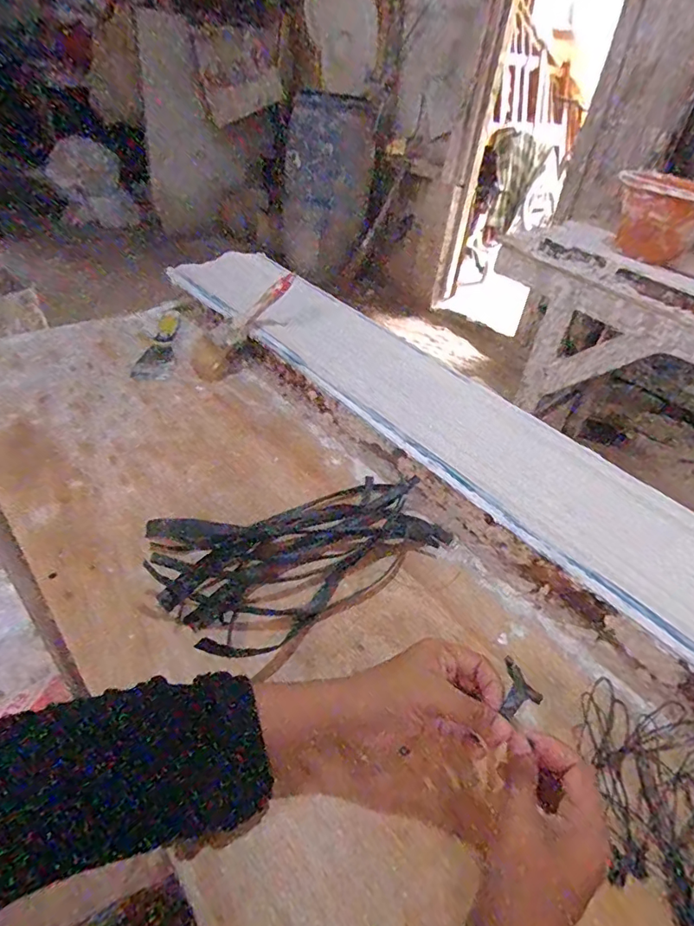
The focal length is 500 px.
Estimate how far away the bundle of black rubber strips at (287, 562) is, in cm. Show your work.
Opposite edges: (156, 596), (453, 539)
Physical size ≈ 31.0 cm
Apparent size = √((453 - 156)² + (596 - 539)²) = 302 px
Distance = focal length × physical size / apparent size = 500 × 31.0 / 302 = 51.3 cm
